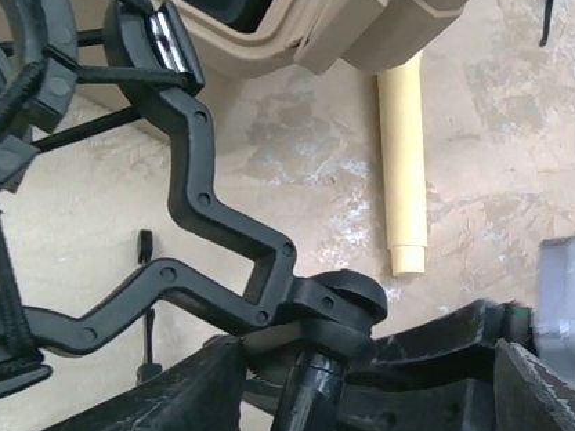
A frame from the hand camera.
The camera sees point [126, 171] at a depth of 16.9 in.
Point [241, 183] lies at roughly 17.7 in from the camera.
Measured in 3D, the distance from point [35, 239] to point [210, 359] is 12.3 in.
